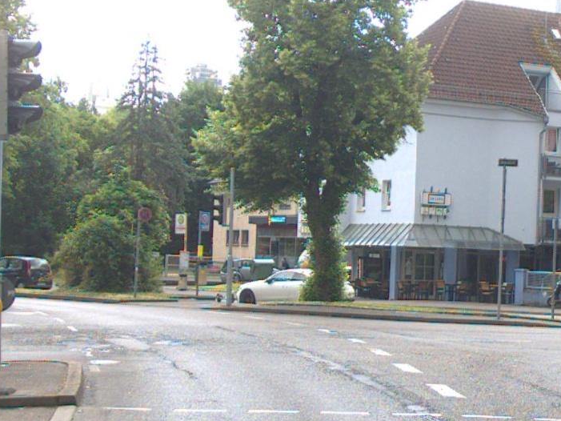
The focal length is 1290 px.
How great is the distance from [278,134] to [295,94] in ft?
4.41

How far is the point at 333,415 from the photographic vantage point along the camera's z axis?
12405 mm

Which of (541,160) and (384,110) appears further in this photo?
(541,160)

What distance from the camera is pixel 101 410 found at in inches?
489

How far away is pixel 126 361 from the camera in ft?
61.6

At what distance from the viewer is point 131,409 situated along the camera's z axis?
41.5 ft

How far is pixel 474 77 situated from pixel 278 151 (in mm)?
23105

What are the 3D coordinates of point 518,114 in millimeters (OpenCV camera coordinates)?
(11118, -4328, 59973)

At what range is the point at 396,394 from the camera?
1446cm

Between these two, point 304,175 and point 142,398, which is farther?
point 304,175

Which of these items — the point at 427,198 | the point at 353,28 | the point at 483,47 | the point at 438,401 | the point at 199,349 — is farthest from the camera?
the point at 483,47

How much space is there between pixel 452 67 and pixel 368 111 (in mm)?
24735

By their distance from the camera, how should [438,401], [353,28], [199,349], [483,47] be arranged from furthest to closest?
[483,47], [353,28], [199,349], [438,401]

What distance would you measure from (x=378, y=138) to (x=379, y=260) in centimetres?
2502

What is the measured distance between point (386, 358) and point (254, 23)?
19610 millimetres

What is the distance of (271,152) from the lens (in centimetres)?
4023

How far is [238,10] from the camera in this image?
37906 mm

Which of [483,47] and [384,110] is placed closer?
[384,110]

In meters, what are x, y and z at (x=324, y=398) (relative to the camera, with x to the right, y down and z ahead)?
(0.47, 1.92, 13.90)

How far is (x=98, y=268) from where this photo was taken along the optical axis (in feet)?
153

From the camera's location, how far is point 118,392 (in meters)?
14.3

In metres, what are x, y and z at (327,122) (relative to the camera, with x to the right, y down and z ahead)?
(1.46, -2.58, 40.02)

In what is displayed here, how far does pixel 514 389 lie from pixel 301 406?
3.58 metres
